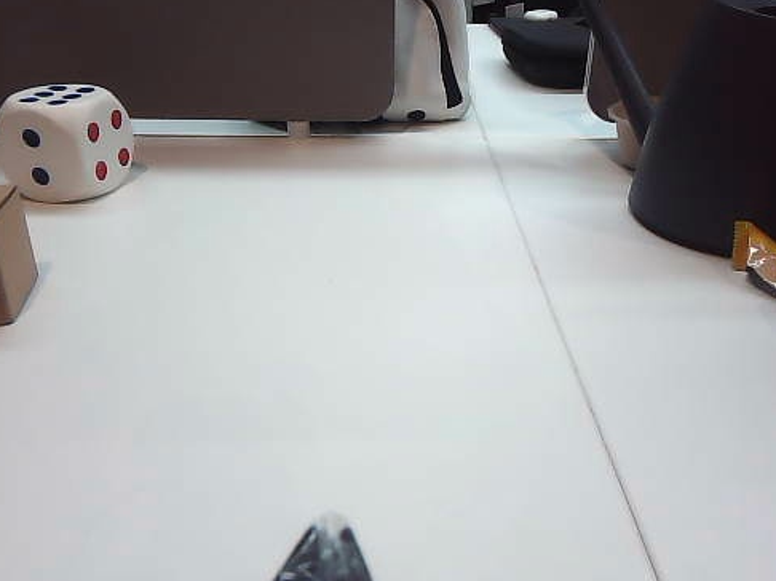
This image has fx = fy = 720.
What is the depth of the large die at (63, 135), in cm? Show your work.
Physical size ≈ 10.0 cm
Endpoints: (57, 85), (71, 199)
Apparent size = √((71 - 57)² + (199 - 85)²) = 115 px
Distance = focal length · physical size / apparent size = 720 · 10.0 / 115 = 62.6 cm
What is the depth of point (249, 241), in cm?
54.7
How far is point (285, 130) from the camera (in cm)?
79.7
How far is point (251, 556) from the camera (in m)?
0.292
